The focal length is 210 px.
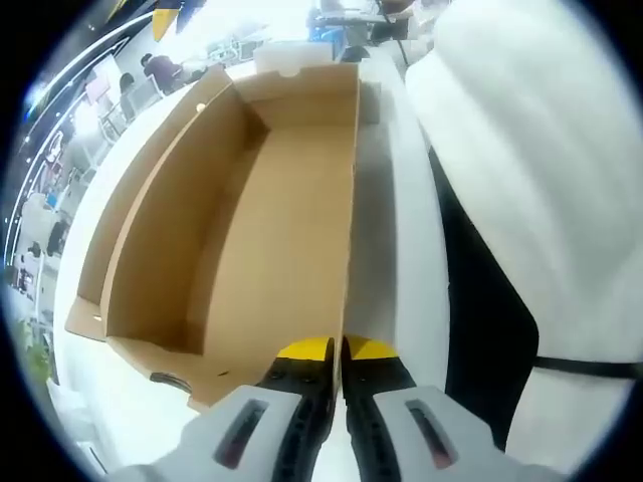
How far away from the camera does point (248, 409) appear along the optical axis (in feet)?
0.158

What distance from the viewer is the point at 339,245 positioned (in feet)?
0.587

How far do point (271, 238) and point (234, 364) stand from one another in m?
0.116

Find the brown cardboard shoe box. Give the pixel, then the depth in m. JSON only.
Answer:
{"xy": [271, 221], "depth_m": 0.196}

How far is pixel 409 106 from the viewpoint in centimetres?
26.9

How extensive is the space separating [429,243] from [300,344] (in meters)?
0.142

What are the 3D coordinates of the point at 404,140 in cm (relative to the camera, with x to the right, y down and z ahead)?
(9.0, -13.1, 23.4)

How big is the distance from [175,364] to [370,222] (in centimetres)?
19.8

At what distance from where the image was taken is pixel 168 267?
14.2cm

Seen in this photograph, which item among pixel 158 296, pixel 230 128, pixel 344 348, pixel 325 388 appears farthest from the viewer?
pixel 230 128

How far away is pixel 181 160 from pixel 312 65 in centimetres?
16.4

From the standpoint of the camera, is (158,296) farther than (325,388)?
Yes

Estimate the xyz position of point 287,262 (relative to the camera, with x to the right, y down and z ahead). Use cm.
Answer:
(-3.8, 1.5, 17.6)

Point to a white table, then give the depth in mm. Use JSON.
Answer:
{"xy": [387, 251], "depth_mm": 178}

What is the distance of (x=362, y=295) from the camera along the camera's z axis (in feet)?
0.540

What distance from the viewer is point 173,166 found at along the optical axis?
0.138 metres

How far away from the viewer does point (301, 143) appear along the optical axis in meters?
0.237

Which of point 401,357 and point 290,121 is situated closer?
point 401,357

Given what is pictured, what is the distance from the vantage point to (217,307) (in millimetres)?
160
